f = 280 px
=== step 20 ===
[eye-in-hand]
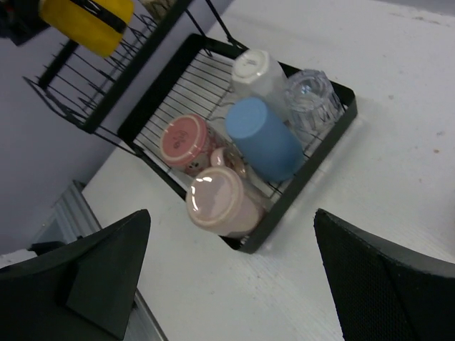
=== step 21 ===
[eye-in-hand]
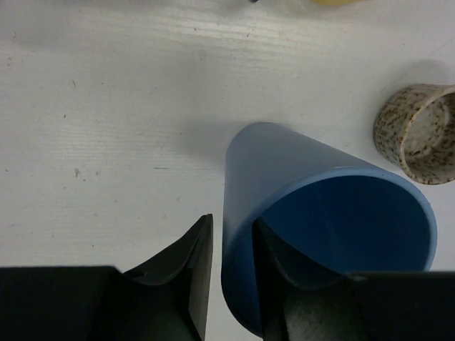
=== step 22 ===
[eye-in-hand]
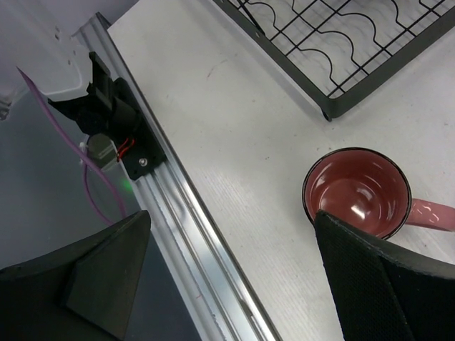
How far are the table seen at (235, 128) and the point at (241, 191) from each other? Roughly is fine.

10 centimeters.

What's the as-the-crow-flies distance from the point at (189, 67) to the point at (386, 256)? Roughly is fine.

47 centimeters.

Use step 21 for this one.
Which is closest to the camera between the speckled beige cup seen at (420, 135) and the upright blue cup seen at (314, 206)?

The upright blue cup.

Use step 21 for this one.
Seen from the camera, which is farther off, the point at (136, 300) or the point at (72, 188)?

The point at (72, 188).

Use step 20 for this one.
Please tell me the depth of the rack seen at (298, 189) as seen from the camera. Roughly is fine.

41 centimeters.

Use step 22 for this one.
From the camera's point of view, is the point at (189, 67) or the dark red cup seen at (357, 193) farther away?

The point at (189, 67).

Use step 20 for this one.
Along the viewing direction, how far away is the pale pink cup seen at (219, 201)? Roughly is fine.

34 centimeters.

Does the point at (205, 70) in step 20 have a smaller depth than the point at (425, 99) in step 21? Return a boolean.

False

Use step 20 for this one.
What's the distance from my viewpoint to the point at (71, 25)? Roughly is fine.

34 centimeters.

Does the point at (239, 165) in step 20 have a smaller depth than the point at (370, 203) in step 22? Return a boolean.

False

